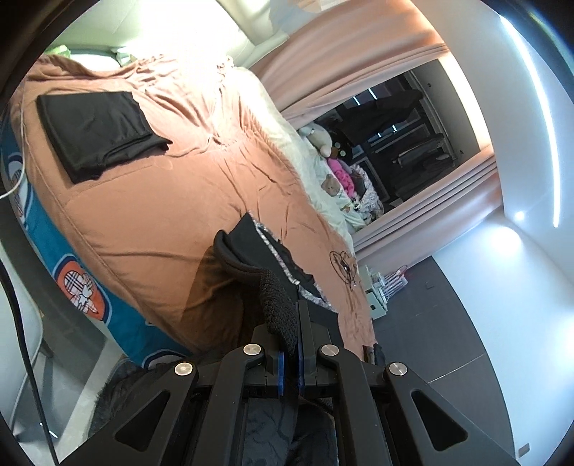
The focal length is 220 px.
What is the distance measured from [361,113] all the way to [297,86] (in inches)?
30.02

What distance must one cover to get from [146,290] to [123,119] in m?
0.377

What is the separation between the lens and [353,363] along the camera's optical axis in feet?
0.229

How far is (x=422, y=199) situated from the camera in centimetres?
167.2

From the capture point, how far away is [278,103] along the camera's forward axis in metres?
1.466

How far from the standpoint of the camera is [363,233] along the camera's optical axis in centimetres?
198.5

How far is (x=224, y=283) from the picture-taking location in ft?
1.336

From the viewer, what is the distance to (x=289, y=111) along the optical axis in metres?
1.489

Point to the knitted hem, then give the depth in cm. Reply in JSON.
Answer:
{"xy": [278, 305], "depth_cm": 10.6}

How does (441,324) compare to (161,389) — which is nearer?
(161,389)

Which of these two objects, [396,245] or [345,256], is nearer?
[345,256]

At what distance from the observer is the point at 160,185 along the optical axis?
387 millimetres

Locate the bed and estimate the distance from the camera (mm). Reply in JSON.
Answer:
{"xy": [187, 201], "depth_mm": 439}

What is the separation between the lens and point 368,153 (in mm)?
2411

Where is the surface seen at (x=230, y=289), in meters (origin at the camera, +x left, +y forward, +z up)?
(0.109, 0.411, -0.079)

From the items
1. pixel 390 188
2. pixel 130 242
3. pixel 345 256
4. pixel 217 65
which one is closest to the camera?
pixel 130 242

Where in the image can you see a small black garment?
(251,247)

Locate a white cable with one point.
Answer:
(23,156)

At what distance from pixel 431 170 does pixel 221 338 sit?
252.2 centimetres

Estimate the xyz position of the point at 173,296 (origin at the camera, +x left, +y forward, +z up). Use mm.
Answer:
(176, 304, -74)

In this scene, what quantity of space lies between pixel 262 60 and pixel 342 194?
1381 millimetres
